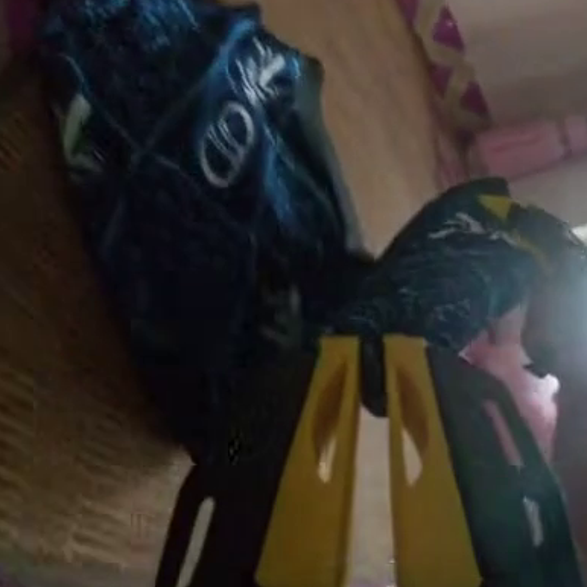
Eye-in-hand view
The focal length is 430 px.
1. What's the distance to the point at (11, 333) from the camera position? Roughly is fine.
20 cm
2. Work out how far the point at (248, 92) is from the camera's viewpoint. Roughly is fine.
39 cm
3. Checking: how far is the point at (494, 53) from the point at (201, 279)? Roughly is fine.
227 cm
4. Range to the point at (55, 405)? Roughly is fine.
21 cm
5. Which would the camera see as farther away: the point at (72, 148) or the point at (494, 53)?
The point at (494, 53)
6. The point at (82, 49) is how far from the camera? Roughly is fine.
25 cm
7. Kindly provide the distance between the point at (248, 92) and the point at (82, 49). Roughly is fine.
18 cm
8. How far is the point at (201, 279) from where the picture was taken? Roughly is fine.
31 cm
